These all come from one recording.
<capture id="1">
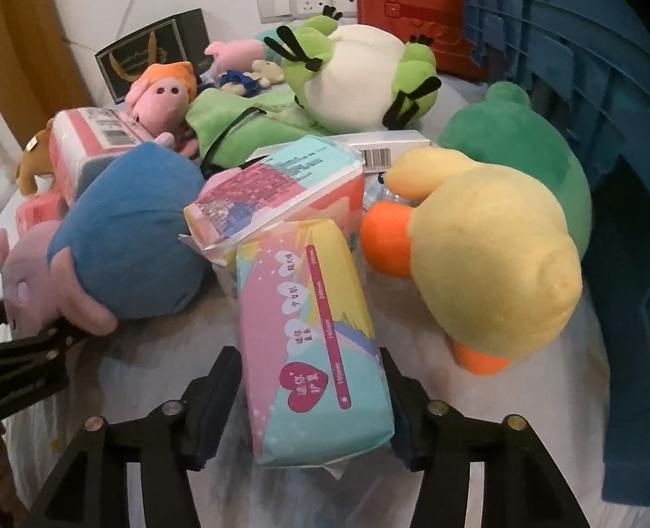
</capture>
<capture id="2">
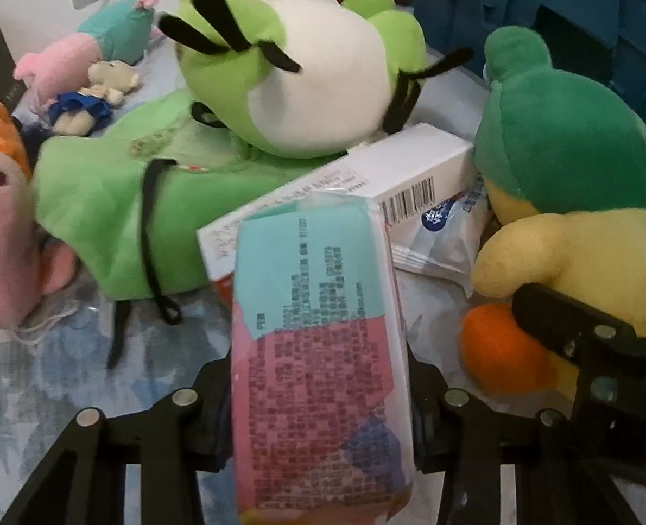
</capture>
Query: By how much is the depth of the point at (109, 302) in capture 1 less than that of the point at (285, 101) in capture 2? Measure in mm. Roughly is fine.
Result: 27
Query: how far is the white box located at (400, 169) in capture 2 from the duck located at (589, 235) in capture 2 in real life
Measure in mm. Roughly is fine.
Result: 85
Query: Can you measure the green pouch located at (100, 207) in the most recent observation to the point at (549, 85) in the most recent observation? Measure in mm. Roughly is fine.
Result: 208
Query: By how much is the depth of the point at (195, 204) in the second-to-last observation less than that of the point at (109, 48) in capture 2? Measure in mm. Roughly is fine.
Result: 134
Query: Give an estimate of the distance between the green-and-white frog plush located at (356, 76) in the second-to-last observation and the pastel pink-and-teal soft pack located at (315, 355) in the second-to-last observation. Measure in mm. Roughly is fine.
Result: 204
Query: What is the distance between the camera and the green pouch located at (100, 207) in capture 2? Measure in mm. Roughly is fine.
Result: 129
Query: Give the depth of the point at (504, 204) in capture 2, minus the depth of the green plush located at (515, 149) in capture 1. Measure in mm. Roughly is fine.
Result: 27
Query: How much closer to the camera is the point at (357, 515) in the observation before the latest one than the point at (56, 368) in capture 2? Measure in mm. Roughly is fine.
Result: 36
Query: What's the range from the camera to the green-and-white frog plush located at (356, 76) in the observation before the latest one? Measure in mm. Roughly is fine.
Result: 184
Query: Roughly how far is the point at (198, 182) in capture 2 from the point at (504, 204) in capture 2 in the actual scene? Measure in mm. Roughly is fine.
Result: 142
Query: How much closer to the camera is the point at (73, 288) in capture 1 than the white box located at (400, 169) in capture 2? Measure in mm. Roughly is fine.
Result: 48
